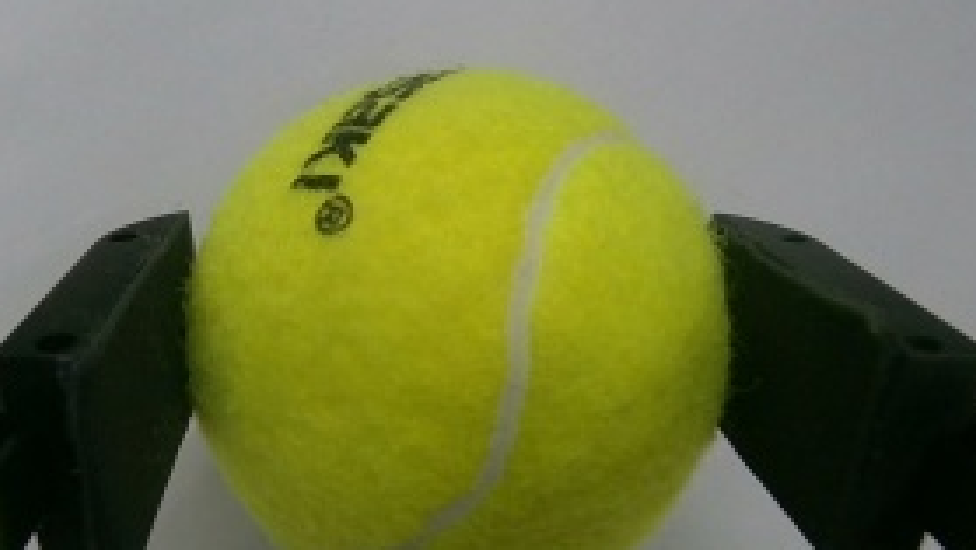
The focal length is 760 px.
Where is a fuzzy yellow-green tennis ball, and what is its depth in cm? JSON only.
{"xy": [456, 313], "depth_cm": 7.7}
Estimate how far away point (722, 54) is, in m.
0.168
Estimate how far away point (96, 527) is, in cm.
7.9
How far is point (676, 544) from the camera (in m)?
0.131
